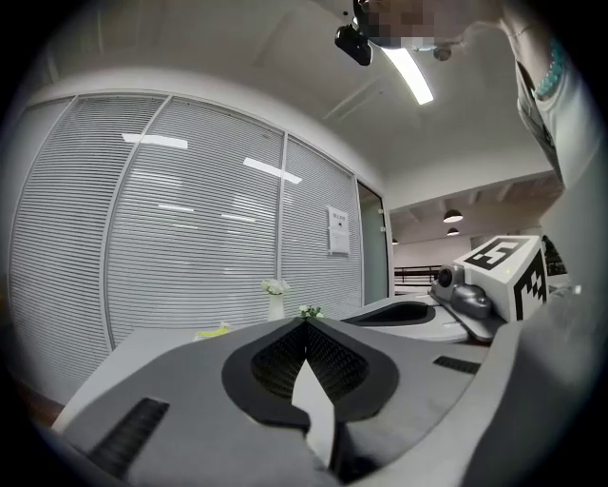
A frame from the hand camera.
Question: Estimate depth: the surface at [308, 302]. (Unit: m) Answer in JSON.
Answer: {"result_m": 1.16}

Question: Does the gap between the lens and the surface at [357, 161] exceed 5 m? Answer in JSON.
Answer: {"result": false}

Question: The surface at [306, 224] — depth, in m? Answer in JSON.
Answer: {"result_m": 1.26}

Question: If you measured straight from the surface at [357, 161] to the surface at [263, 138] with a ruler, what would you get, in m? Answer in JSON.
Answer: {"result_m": 1.62}

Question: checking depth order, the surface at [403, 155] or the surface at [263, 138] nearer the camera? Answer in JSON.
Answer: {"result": "surface at [263, 138]"}

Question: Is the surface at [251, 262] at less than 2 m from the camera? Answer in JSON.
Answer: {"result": true}

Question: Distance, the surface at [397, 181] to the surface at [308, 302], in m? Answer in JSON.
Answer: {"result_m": 2.76}

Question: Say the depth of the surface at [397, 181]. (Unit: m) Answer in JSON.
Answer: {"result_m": 2.36}

